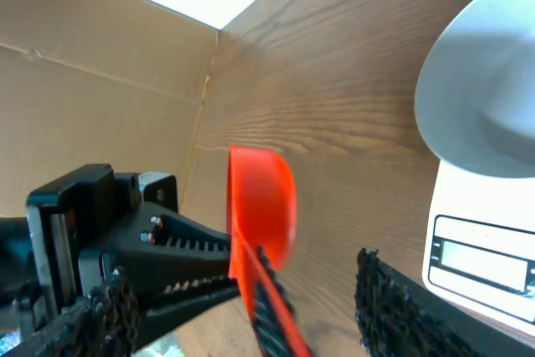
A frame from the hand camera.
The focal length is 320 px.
How far forward along the gripper's axis does the white scale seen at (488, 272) sit relative to the gripper's fingertips in m?
Answer:
0.098 m
